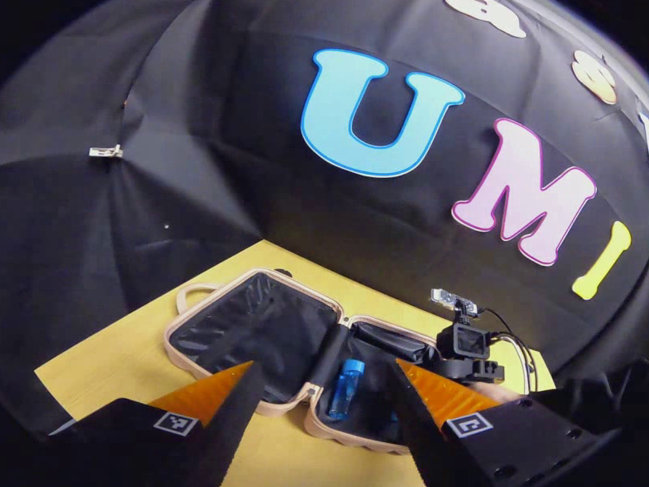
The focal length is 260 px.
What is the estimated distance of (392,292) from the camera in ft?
2.12

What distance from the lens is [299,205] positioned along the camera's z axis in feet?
1.94

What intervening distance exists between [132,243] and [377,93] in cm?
70.4

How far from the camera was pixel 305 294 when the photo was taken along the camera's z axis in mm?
481

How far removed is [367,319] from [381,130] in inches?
16.11

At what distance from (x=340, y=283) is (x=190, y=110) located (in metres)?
0.64

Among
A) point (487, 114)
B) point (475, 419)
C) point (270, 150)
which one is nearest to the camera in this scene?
point (475, 419)

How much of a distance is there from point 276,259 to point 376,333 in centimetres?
36.0

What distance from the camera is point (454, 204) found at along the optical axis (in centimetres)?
47.4

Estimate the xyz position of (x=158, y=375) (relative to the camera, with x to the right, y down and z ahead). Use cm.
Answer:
(-23.7, 20.9, 25.9)

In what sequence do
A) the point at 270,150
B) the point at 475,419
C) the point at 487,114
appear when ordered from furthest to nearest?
the point at 270,150 > the point at 487,114 > the point at 475,419

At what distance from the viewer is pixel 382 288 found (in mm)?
651

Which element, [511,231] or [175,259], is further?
[175,259]

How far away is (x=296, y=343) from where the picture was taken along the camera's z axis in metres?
0.37

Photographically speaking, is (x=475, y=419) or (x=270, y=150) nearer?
(x=475, y=419)

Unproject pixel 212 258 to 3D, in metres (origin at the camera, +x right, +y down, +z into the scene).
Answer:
(-0.338, 0.049, 0.718)

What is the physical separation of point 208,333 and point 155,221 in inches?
16.86

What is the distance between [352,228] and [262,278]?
237mm

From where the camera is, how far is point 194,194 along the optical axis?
59.7 cm

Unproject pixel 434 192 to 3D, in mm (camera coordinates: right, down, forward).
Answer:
(221, -118, 476)

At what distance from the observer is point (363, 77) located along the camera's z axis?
38.6cm

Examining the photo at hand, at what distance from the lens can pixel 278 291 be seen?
46.8 cm

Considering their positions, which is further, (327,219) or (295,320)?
(327,219)
